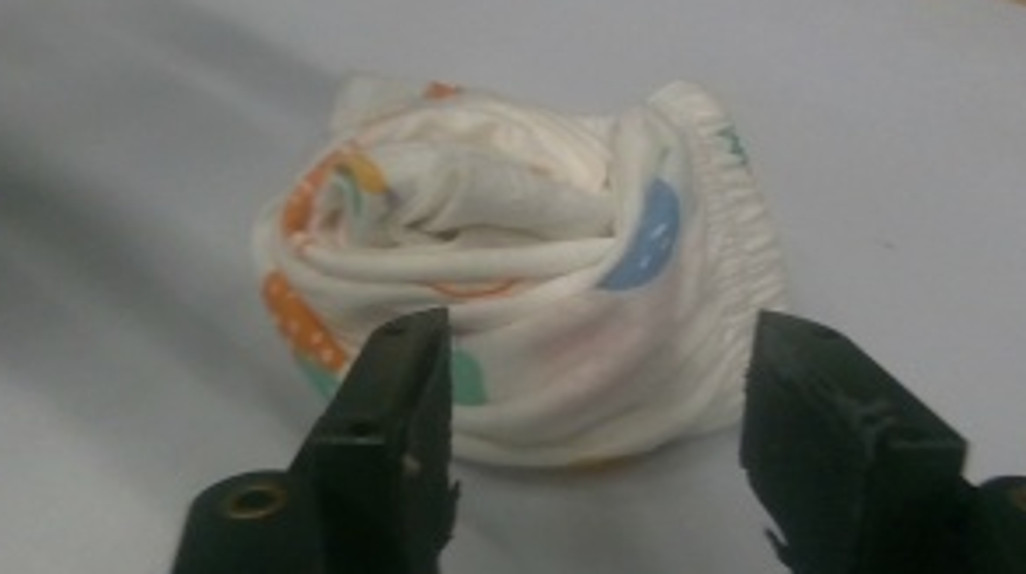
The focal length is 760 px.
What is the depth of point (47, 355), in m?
0.164
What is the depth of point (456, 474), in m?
0.152
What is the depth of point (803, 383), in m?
0.082
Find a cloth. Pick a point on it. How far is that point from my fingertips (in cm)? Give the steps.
Where the fingertips would meet: at (584, 375), depth ≈ 11.2 cm
Cloth: at (572, 225), depth ≈ 13.5 cm
Ahead = object depth − fingertip depth = 13.5 − 11.2 = 2.3 cm
Right of the fingertips ≈ 0.0 cm
Down from the fingertips ≈ -2.5 cm
Distance = √(ahead² + right² + down²) = √(2.3² + 0.0² + (-2.5)²) = 3.4 cm
